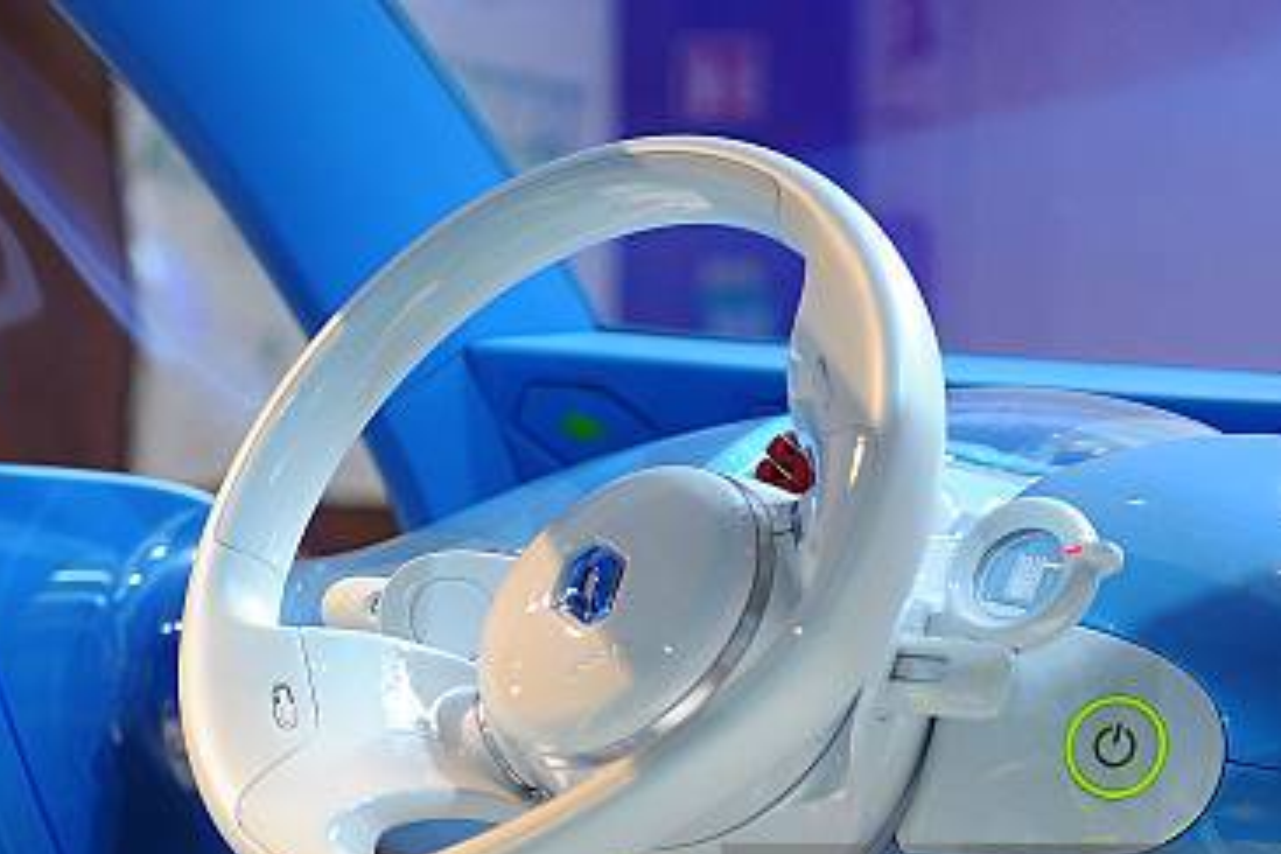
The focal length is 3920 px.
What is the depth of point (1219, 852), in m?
1.799
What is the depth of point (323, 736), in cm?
170.7
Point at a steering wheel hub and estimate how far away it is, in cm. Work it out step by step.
Location: (621, 621)
Edges: (502, 754), (743, 491)
Apparent span = √((743 − 502)² + (754 − 491)²) = 357 px
Physical span ≈ 14.9 cm
Distance = focal length × physical span / apparent span = 3920 × 14.9 / 357 = 163.6 cm
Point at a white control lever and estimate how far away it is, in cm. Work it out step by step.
Location: (946, 677)
Edges: (887, 684), (1009, 670)
Apparent span = √((1009 − 887)² + (684 − 670)²) = 123 px
Physical span ≈ 5.3 cm
Distance = focal length × physical span / apparent span = 3920 × 5.3 / 123 = 168.9 cm
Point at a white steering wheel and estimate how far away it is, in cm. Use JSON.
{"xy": [593, 600], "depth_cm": 166.0}
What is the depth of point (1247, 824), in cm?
179.5
